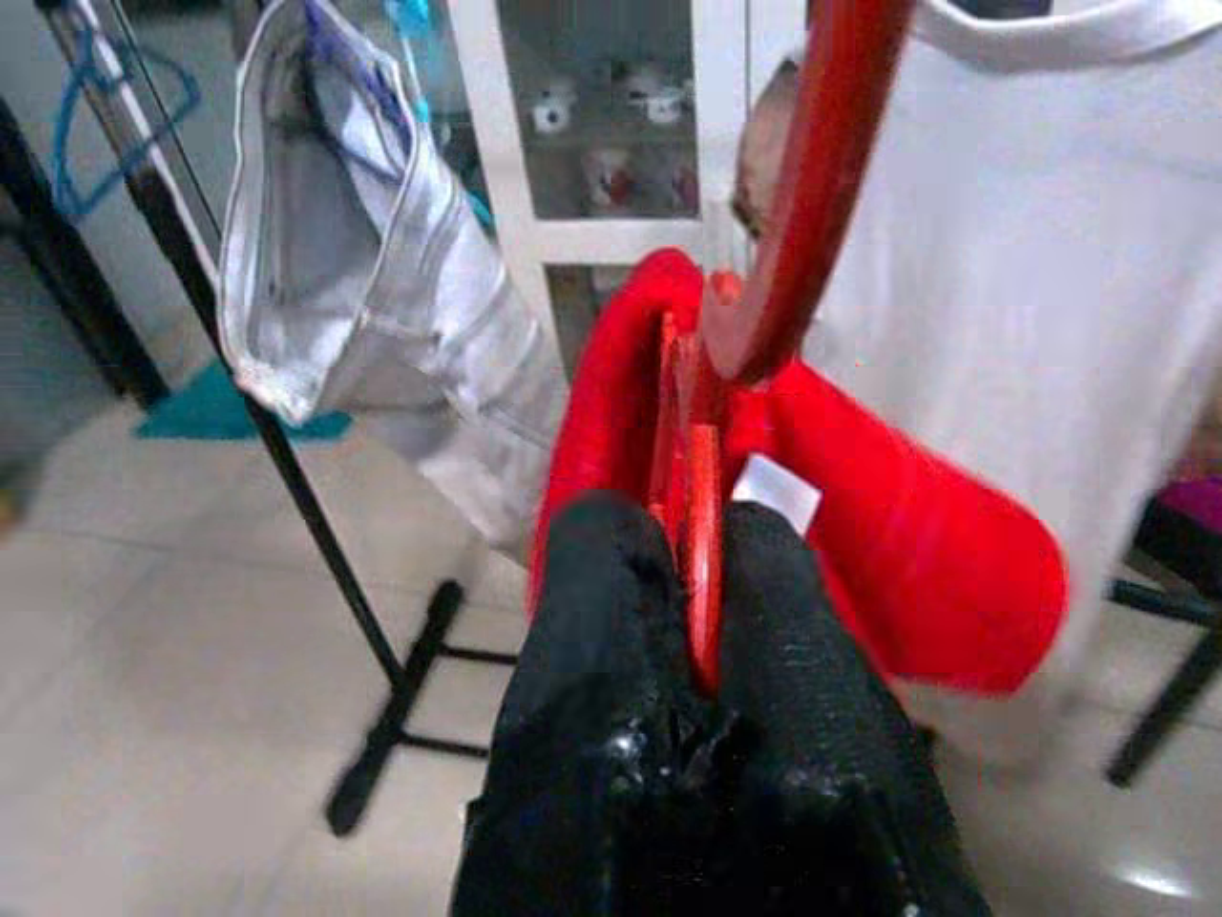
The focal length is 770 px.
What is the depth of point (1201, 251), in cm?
38.5
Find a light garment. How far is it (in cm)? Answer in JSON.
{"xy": [371, 304], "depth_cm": 44.9}
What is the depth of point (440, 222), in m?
0.428
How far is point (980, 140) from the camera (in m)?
0.439
